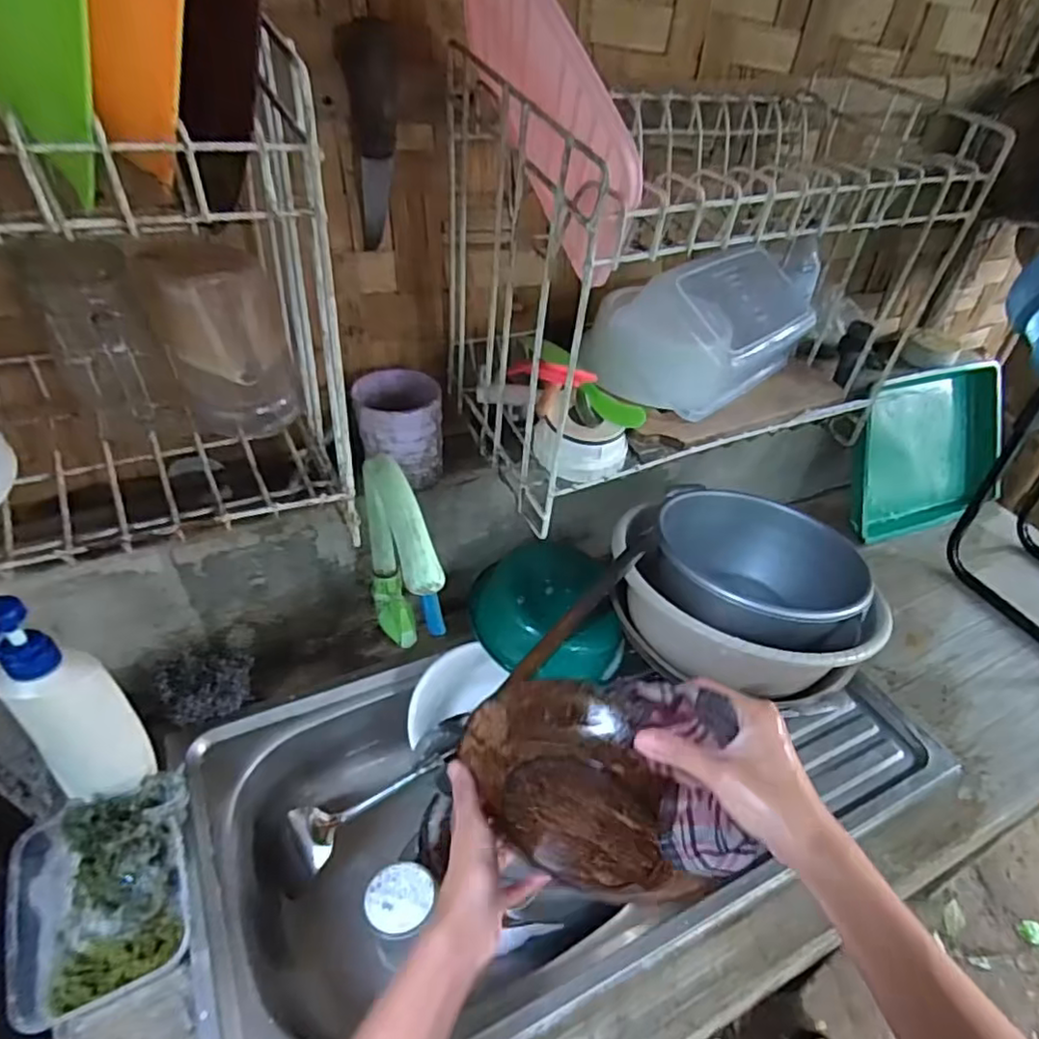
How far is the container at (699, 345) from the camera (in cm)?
68.7
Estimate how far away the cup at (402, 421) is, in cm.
66.2
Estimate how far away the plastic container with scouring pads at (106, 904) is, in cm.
54.0
